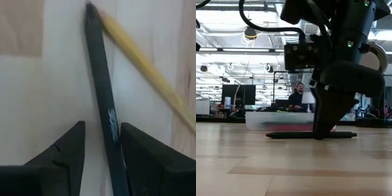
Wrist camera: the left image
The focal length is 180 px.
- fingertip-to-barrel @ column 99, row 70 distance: 3.6cm
